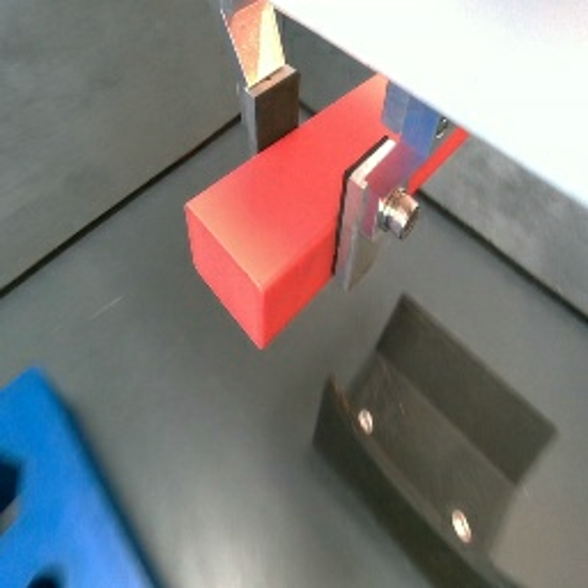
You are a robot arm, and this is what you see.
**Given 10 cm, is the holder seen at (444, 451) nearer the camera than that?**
Nope.

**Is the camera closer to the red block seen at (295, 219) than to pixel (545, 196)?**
Yep.

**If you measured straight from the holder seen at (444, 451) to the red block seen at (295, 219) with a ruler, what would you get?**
197 mm.

